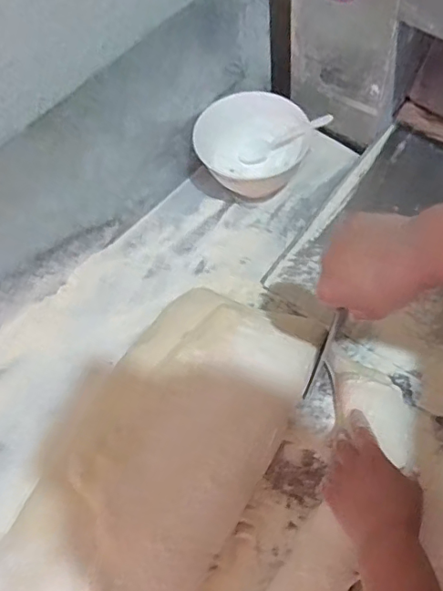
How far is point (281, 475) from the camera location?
1.753 feet

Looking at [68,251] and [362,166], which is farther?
[362,166]

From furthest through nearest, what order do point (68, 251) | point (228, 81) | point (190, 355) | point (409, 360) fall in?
point (228, 81)
point (68, 251)
point (409, 360)
point (190, 355)

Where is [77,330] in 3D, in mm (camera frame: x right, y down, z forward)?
(-168, 51, 652)

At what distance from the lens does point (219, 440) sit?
48.7cm

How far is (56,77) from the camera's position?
616 mm

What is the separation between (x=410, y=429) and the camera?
0.536m

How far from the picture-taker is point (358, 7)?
24.96 inches

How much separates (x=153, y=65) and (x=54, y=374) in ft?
1.181

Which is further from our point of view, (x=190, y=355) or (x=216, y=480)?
(x=190, y=355)

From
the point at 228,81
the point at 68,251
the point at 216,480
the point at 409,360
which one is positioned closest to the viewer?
the point at 216,480

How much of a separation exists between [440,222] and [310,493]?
1.053 ft

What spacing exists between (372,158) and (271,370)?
37.4 centimetres

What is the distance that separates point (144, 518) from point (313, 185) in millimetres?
495

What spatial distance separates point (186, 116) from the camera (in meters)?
0.718

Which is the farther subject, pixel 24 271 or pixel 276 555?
pixel 24 271

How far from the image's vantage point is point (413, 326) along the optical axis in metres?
0.609

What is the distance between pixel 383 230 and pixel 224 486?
27.6 centimetres

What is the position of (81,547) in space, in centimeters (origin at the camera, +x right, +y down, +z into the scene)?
(-12.8, 23.6, 46.0)

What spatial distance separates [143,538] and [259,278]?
34.7cm

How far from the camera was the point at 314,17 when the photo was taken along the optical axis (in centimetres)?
68.0

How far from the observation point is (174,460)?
0.478m

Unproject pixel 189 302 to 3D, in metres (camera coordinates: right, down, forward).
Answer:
(-0.033, 0.016, 0.613)
